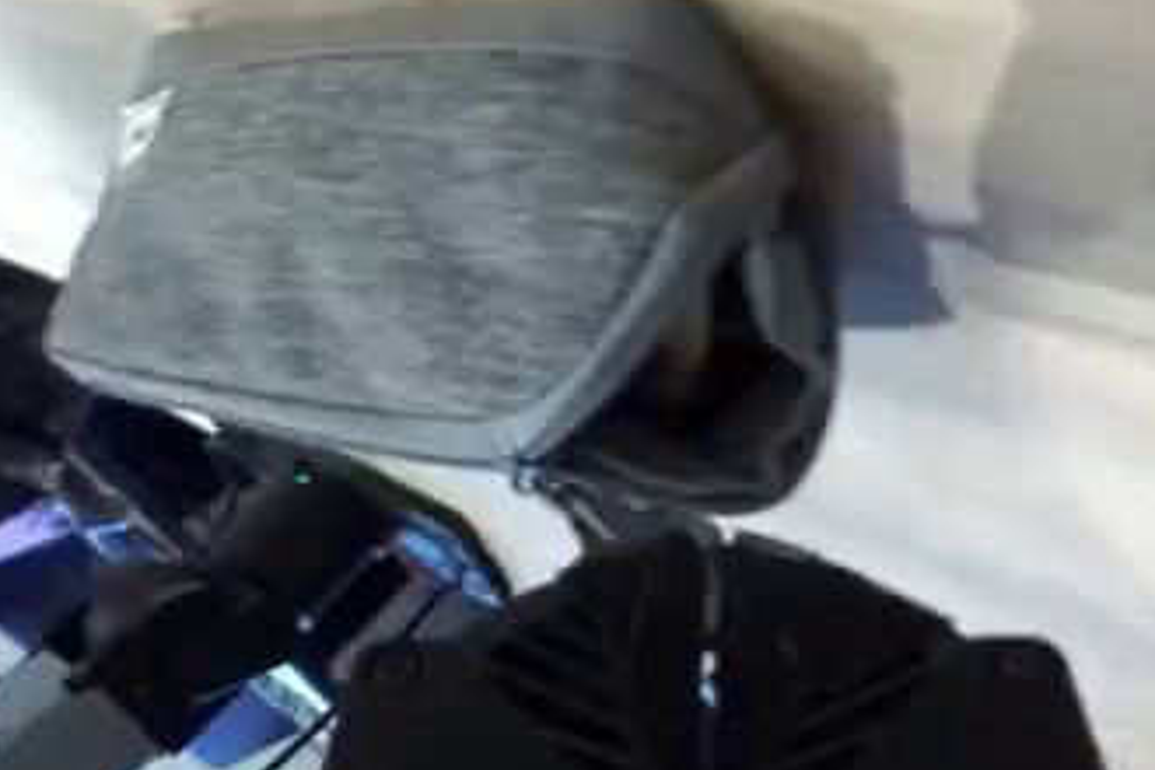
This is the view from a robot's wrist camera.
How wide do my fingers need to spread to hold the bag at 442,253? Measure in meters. About 0.087 m across.
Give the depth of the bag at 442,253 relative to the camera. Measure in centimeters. It's roughly 23.5 cm from the lens.
